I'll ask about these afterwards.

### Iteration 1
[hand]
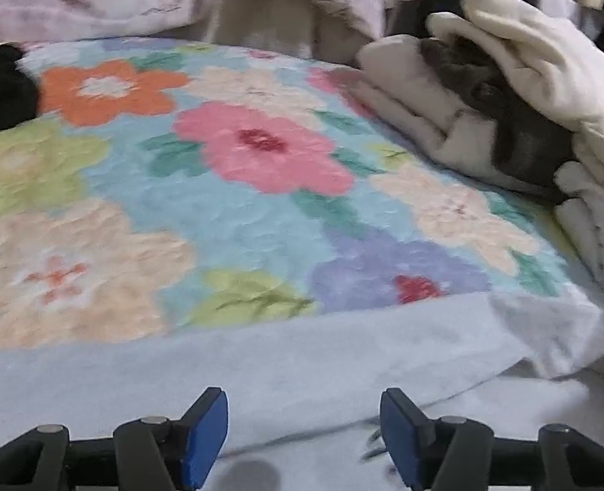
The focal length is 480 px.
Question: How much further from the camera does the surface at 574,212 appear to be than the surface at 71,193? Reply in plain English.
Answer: The gap is 18.1 cm.


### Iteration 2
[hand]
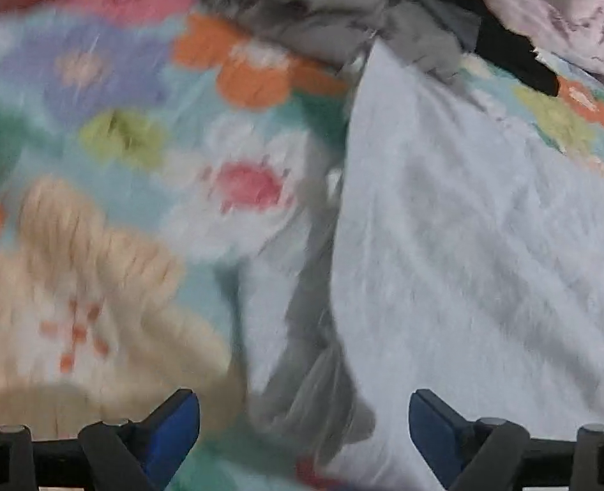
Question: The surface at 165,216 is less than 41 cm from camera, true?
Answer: Yes

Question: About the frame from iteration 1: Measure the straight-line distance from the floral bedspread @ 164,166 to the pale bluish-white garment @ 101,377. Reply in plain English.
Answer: It comes to 19.9 cm.

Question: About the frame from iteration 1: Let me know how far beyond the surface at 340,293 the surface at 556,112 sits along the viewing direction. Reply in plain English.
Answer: By about 16.1 cm.


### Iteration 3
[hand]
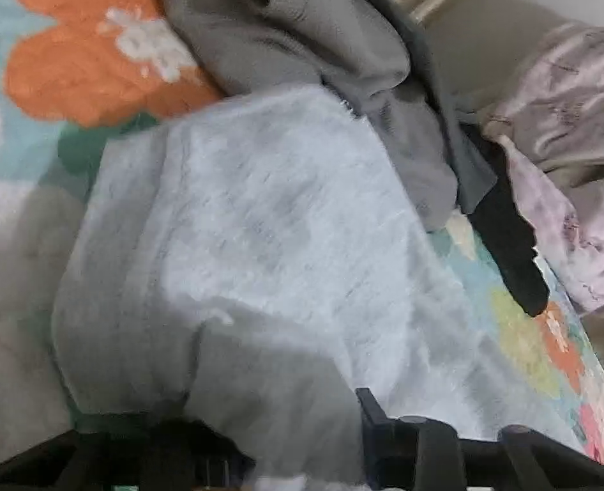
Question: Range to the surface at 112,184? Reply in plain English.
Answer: I'd say 13.1 cm.

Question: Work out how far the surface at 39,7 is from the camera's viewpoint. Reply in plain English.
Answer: The surface at 39,7 sits about 17.7 cm away.

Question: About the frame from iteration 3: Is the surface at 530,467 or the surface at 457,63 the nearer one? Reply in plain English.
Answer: The surface at 530,467 is closer.

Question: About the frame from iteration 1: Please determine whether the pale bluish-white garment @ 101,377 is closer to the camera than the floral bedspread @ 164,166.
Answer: Yes

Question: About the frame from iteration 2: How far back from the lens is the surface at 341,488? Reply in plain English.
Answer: The camera is 20.0 cm from the surface at 341,488.

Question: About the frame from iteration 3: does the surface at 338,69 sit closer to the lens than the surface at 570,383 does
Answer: Yes

